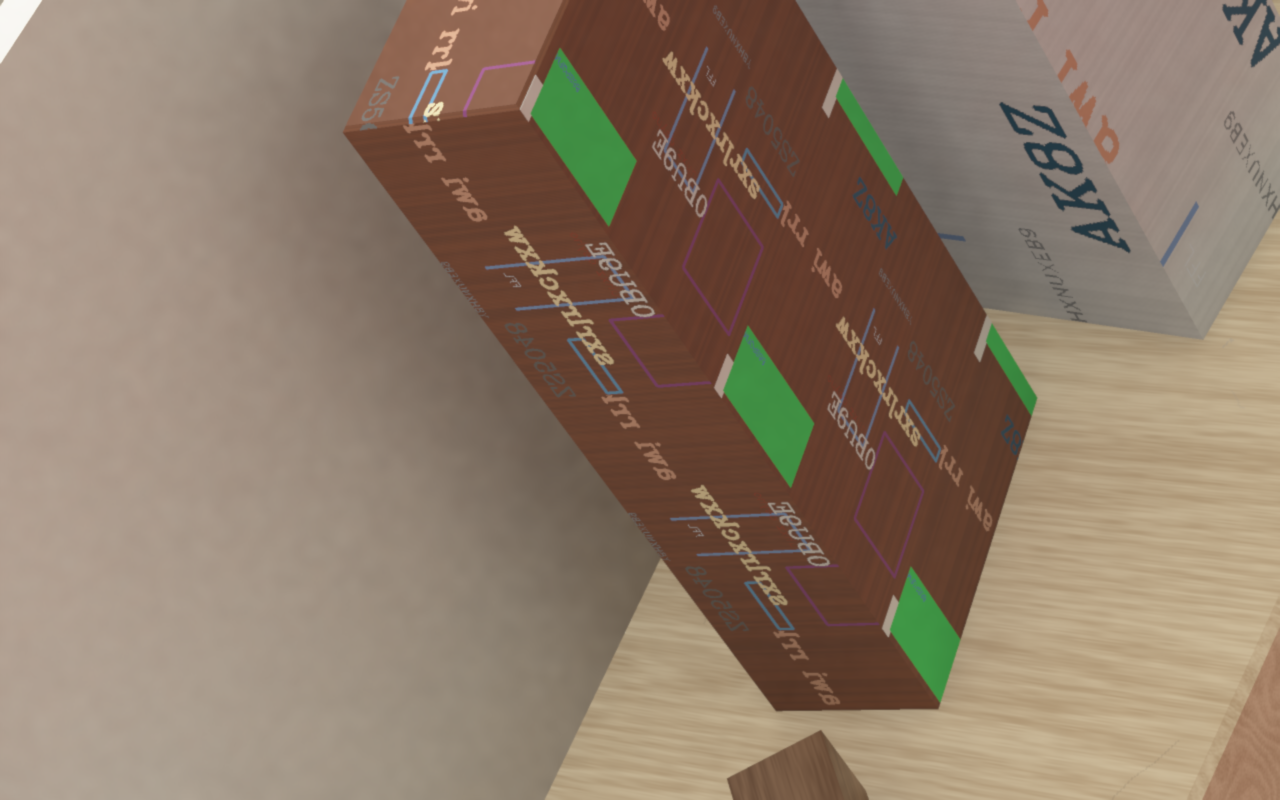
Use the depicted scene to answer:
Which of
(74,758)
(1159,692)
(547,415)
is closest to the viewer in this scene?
(74,758)

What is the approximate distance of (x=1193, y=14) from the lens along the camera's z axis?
748 mm

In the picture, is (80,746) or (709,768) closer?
(80,746)

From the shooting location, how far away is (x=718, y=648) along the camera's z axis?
30.58 inches

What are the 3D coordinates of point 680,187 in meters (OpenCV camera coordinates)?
(0.008, -0.040, 0.661)

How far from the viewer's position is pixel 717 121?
0.67m

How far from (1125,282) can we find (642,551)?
0.412 ft

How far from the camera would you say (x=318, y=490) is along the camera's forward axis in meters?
0.71

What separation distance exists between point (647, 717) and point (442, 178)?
0.18 meters

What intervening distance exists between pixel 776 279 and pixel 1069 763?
0.12 m

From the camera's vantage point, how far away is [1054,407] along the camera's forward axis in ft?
2.55

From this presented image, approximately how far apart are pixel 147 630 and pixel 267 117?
105mm

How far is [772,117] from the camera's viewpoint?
69.1cm

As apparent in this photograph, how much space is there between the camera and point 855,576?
707 millimetres

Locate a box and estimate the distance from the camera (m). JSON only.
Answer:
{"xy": [720, 314], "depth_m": 0.670}

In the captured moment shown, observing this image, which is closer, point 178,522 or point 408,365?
point 178,522

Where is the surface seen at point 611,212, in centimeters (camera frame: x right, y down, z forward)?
(-0.5, -3.4, 64.1)

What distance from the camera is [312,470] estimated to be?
0.71 m
